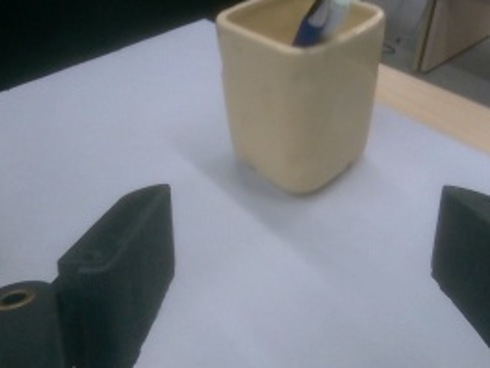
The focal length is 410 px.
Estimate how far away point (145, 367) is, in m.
0.204
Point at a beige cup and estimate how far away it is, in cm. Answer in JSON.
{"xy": [301, 90], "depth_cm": 22.1}
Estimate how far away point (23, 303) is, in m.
0.062
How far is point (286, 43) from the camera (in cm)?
29.6
